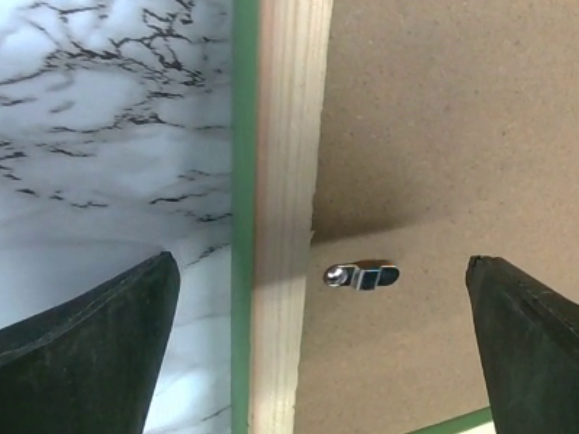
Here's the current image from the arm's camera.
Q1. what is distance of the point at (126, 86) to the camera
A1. Approx. 13 centimeters.

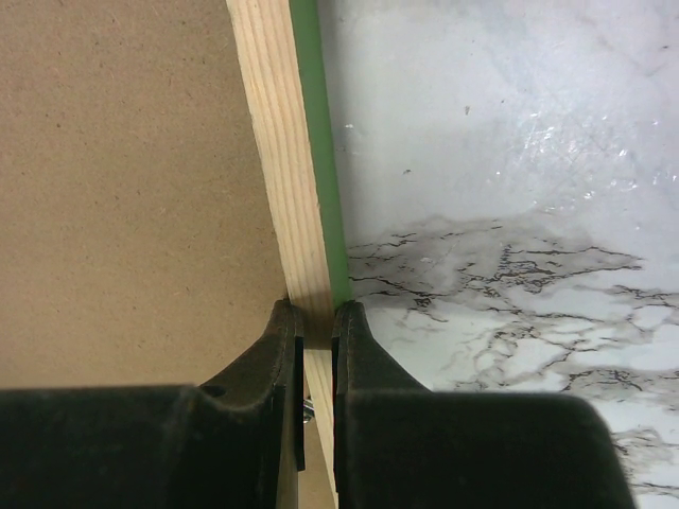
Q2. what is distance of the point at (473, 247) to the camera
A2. Approx. 13 centimeters.

